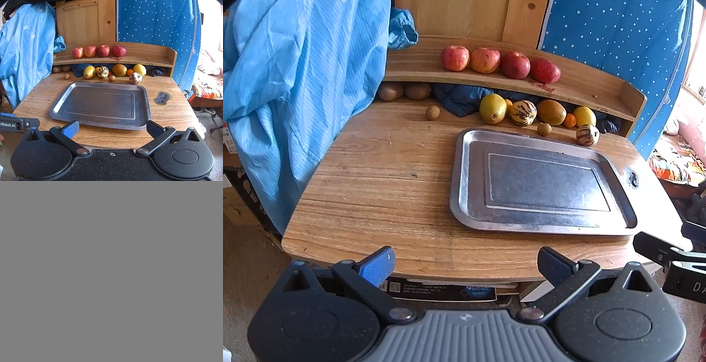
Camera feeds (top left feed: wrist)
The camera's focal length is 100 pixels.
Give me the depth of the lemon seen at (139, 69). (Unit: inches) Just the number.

17.8

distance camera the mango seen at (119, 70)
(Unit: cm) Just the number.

45.0

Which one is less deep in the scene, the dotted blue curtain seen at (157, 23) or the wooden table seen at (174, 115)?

wooden table

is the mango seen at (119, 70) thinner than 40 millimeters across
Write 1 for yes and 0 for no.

0

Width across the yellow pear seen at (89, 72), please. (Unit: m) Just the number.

0.054

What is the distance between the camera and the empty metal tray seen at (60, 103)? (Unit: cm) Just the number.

32.9

